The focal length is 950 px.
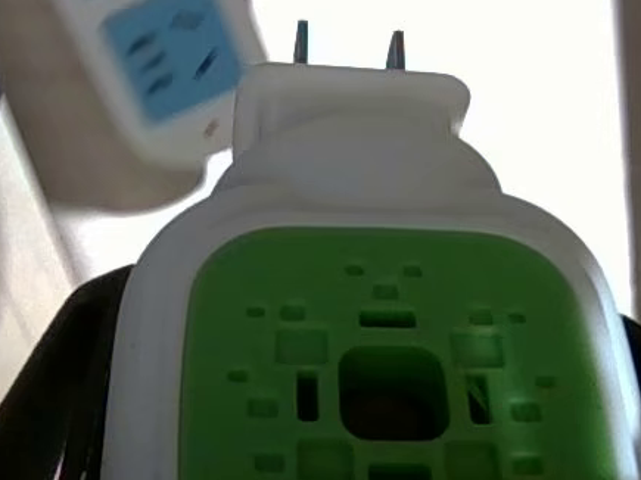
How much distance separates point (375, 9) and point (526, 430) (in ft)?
0.86

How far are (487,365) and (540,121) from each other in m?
0.29

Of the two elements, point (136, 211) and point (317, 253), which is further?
point (136, 211)

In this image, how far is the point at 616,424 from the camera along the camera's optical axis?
8.1 centimetres

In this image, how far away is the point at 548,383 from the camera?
0.271 ft

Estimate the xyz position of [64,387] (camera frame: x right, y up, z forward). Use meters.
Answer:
(-0.026, -0.015, 0.094)

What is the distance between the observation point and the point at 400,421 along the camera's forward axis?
0.09 m

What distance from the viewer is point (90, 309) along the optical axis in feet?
0.34

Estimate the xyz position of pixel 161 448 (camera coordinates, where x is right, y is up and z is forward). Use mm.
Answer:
(-13, -17, 77)

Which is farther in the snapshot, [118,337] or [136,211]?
[136,211]

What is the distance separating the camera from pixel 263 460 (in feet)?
0.25

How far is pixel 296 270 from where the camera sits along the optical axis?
0.285 ft

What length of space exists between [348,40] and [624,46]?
0.10m

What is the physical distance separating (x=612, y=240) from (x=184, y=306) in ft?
1.06

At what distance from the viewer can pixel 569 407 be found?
8.1 cm

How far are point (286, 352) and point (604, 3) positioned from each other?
0.30 m

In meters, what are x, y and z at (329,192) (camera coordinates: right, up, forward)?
(0.001, 0.005, 0.100)

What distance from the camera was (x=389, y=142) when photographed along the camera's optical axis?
4.23 inches

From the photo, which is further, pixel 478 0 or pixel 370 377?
pixel 478 0

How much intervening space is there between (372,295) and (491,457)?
18mm

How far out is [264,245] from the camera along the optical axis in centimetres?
8.9
